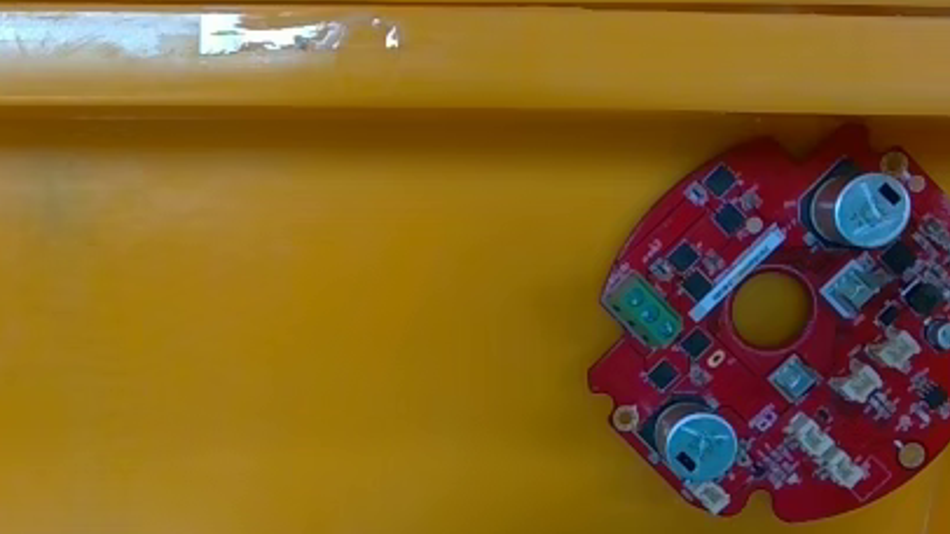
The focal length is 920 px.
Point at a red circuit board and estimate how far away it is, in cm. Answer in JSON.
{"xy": [878, 399], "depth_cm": 21.6}
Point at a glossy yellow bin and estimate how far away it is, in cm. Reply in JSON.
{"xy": [239, 174], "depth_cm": 21.2}
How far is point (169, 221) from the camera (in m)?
0.21
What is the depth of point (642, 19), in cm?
14.3
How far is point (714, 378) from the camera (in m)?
0.22
